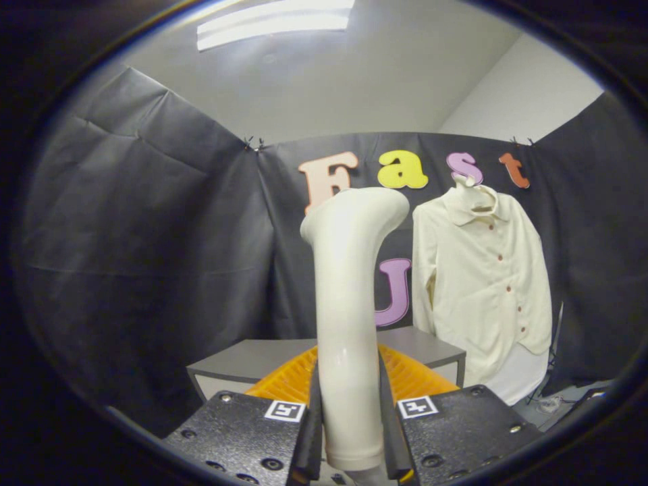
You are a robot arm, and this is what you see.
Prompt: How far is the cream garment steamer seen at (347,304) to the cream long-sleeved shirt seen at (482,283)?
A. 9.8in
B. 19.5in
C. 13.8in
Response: B

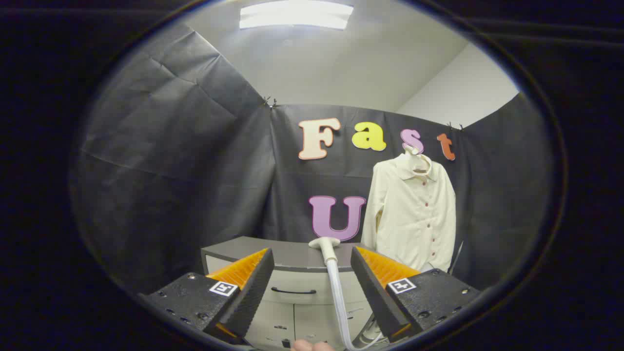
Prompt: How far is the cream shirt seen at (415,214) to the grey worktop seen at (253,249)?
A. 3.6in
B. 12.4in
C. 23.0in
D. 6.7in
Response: C

